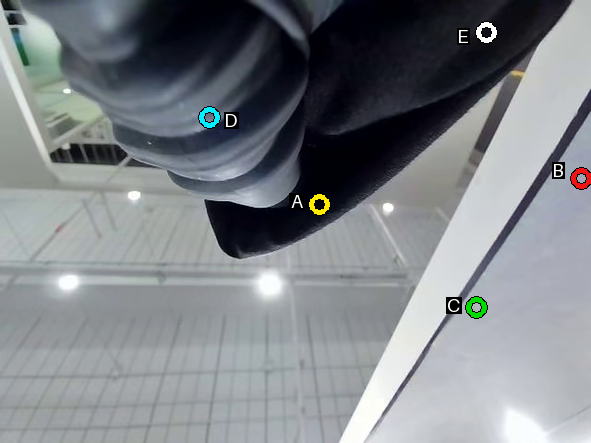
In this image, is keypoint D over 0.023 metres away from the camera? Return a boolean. true
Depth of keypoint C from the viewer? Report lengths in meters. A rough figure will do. 0.49 metres
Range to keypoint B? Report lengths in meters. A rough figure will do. 0.33 metres
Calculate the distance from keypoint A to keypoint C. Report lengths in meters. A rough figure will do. 0.53 metres
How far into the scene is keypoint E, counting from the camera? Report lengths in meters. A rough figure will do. 0.09 metres
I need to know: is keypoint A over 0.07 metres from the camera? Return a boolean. true
